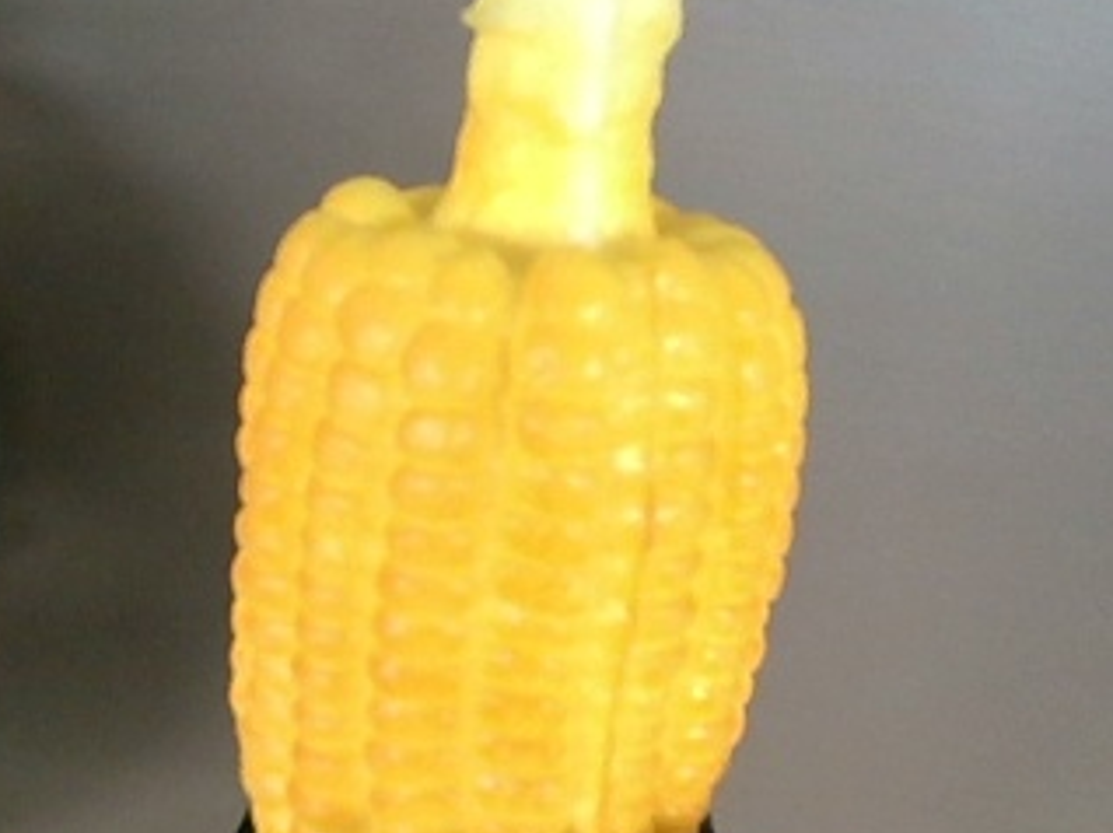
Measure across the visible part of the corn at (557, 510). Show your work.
Actual size ≈ 4.9 cm
Endpoints: (239, 495), (792, 522)
Size in pixels = √((792 − 239)² + (522 − 495)²) = 554 px
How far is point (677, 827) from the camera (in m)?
0.12
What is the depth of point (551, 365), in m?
0.11
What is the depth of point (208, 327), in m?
0.37
